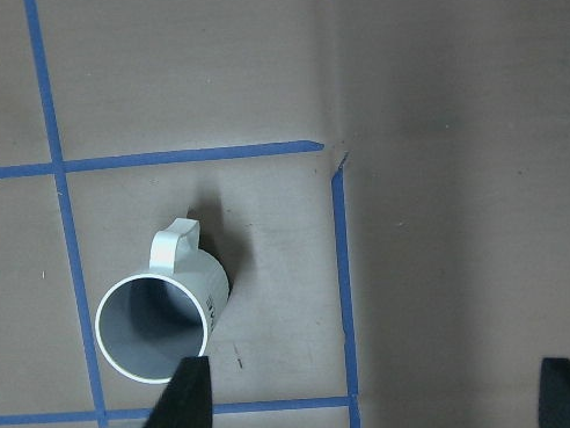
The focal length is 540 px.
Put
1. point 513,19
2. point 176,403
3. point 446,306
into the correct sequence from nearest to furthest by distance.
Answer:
point 176,403 → point 513,19 → point 446,306

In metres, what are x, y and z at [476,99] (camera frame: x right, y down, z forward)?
(0.157, -0.094, 0.432)

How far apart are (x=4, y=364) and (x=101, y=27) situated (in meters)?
0.323

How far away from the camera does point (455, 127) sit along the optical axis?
0.439 m

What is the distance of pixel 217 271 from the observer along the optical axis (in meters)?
0.469

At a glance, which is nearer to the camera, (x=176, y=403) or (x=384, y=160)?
(x=176, y=403)

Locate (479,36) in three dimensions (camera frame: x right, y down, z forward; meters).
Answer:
(0.156, -0.143, 0.421)

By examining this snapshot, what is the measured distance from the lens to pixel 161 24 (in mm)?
442

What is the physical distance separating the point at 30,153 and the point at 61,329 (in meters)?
0.162

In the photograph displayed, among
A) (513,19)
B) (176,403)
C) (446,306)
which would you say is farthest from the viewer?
(446,306)

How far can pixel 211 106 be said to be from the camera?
45.4 centimetres

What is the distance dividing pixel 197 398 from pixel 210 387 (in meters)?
0.014

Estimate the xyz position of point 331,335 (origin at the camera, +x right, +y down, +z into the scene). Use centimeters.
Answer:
(4.3, 11.0, 49.1)

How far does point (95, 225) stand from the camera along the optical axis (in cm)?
48.9

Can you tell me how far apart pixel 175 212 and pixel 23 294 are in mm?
161

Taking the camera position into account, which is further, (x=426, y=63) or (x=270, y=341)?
(x=270, y=341)

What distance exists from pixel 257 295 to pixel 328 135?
0.512 feet

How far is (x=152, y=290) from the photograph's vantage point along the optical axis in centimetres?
48.7

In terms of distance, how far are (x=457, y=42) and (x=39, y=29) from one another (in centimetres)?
33.9

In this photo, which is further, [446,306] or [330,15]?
[446,306]

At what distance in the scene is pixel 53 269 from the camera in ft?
1.648

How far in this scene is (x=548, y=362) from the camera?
0.127 m

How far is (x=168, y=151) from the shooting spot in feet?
1.532
